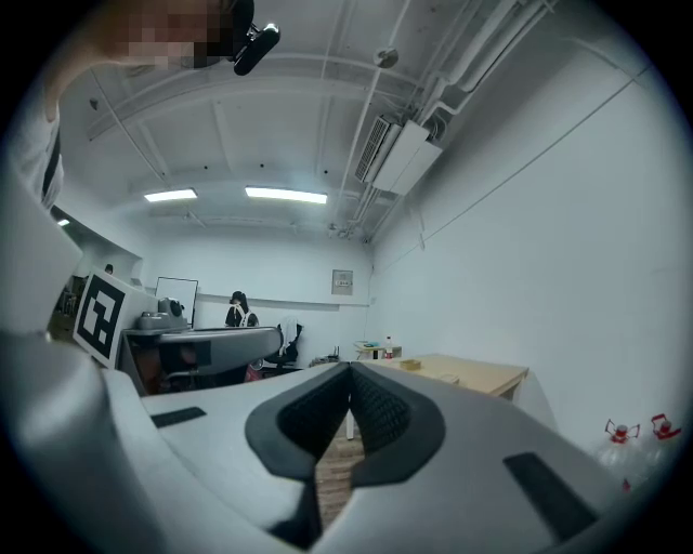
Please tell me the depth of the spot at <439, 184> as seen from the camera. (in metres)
1.78 metres
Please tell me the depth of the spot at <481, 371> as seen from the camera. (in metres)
0.86 metres
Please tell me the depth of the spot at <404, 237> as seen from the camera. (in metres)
2.55 metres
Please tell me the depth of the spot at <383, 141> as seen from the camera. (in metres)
1.48 metres
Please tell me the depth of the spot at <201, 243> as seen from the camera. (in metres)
3.04 metres
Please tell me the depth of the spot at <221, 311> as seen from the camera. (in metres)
2.93 metres
